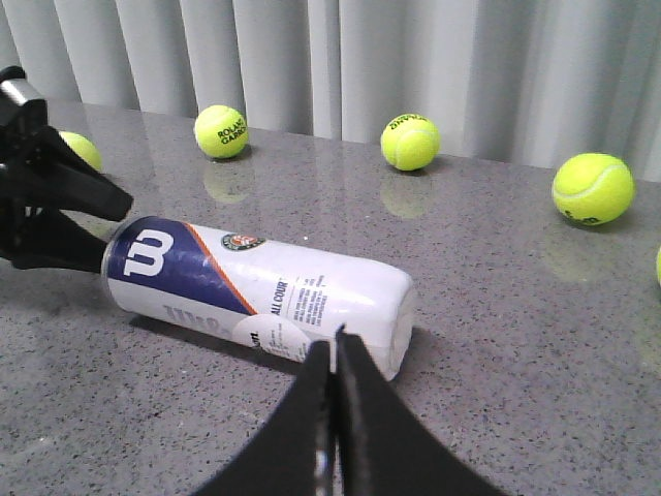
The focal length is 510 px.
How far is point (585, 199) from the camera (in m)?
0.464
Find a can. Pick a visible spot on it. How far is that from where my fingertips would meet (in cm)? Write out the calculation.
Where the fingertips would meet: pixel (340, 375), depth ~ 11.7 cm
Can: pixel (276, 297), depth ~ 30.7 cm
Ahead = object depth - fingertip depth = 30.7 - 11.7 = 19.0 cm
Right of the fingertips ~ -3.4 cm
Down from the fingertips ~ 0.5 cm
Distance = sqrt(ahead**2 + right**2 + down**2) = sqrt(19.0**2 + (-3.4)**2 + 0.5**2) = 19.3 cm
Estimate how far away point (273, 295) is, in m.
0.307
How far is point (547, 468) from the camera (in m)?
0.271
